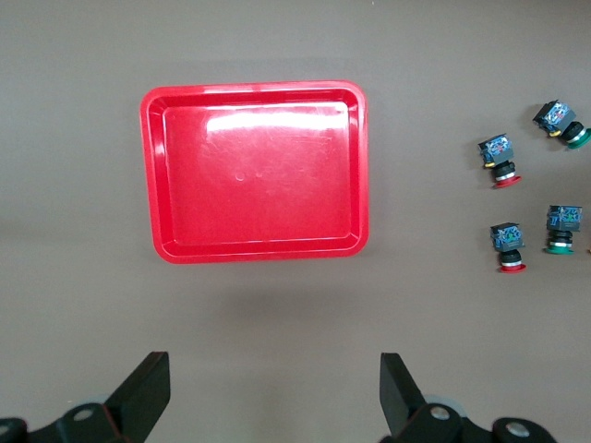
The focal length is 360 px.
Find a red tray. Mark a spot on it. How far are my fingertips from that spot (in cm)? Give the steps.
Where the fingertips would meet: pixel (275, 360), depth ≈ 16.4 cm
Red tray: pixel (257, 165), depth ≈ 55.7 cm
Forward = object depth − fingertip depth = 55.7 − 16.4 = 39.3 cm
Right of the fingertips ≈ -5.4 cm
Down from the fingertips ≈ -15.5 cm
Straight-line distance = √(forward² + right² + down²) = √(39.3² + (-5.4)² + (-15.5)²) = 42.6 cm
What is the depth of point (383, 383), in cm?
14.1
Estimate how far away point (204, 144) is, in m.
0.55
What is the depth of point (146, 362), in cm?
13.8
